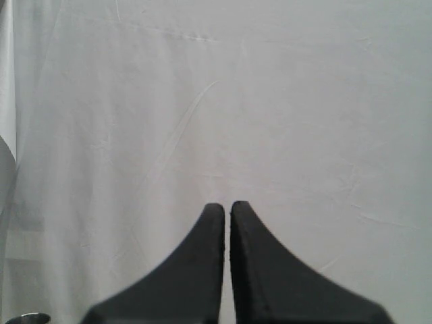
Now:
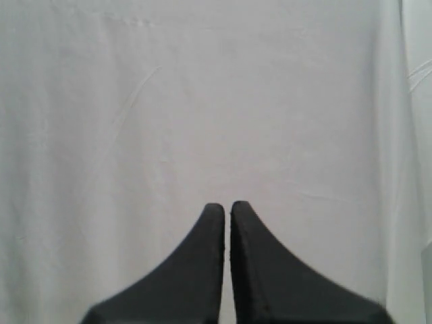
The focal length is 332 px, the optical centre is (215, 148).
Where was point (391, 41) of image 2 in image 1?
out of view
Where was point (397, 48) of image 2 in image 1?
out of view
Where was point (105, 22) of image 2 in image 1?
[165, 38]
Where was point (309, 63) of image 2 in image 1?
[376, 75]
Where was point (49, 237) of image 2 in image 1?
[109, 245]
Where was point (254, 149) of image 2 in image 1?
[314, 166]
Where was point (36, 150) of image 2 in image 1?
[100, 162]
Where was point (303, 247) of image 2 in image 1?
[367, 274]
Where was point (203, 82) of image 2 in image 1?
[260, 95]
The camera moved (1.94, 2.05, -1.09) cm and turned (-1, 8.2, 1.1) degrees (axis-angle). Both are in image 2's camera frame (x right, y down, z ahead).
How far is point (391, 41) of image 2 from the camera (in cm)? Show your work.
Same point in image 1: out of view, so can't triangulate
Depth ≈ 72.4 cm
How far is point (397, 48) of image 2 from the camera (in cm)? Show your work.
Same point in image 1: out of view, so can't triangulate
Depth ≈ 71.6 cm
